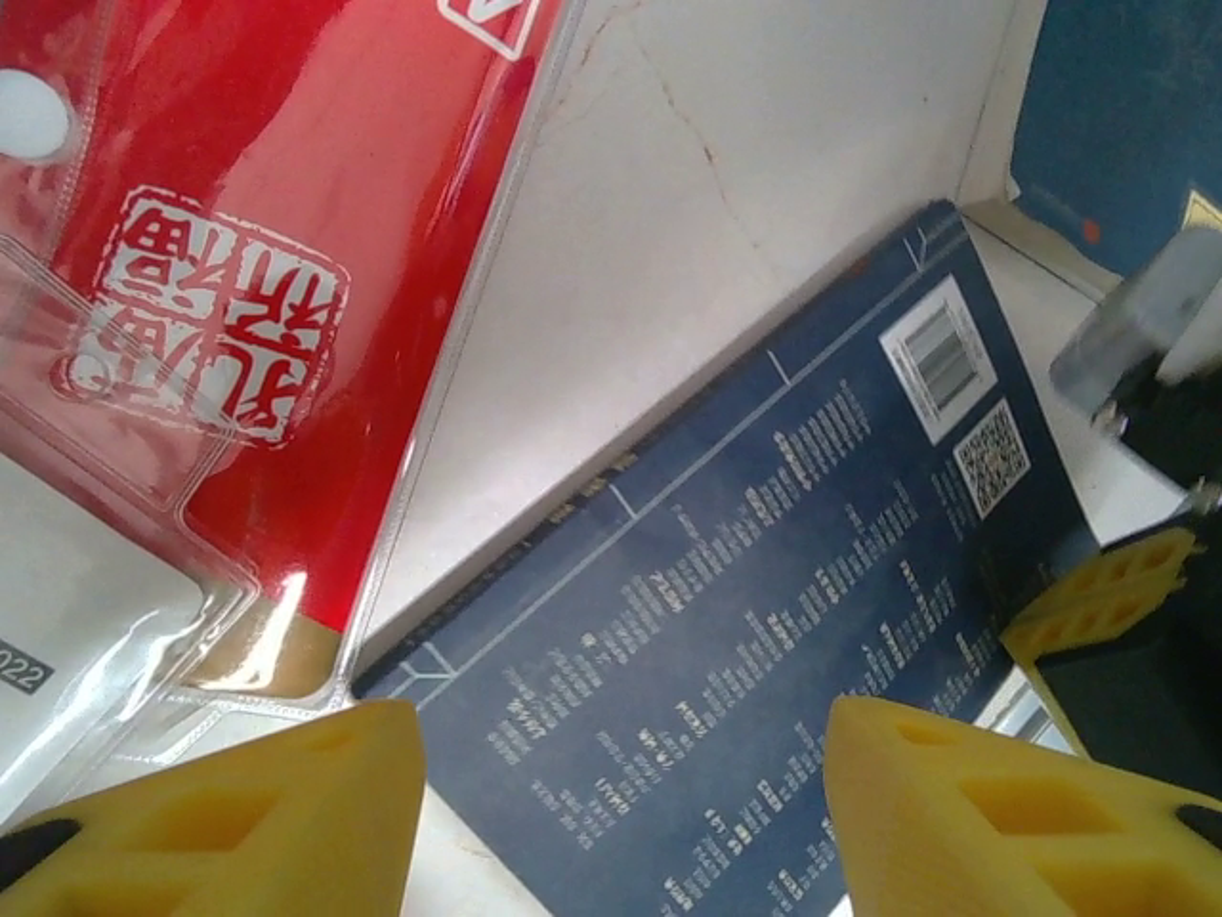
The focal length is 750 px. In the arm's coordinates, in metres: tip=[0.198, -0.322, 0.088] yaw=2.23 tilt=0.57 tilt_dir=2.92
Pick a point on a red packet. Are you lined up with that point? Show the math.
Red packet: pixel (270, 199)
Going straight down, the gripper lands at: (480, 604)
Error right in the image ≈ -0.035 m
Error up in the image ≈ 0.075 m
Image right, in the arm's axes = (cos(yaw), sin(yaw)) = (cos(2.23), sin(2.23)) = (-0.612, 0.790)
Image up, in the arm's axes = (-sin(yaw), cos(yaw)) = (-0.790, -0.612)
Move = error right * image right + error up * image up = -0.035 * (-0.612, 0.790) + 0.075 * (-0.790, -0.612) = (-0.038, -0.074) m
Target = tip + move = (0.198, -0.322) + (-0.038, -0.074) = (0.160, -0.396) m
Length of the move = sqrt((-0.038)^2 + (-0.074)^2) = 0.083 m
Lined up (within 0.02 m)? 0.083 >= 0.02, so no
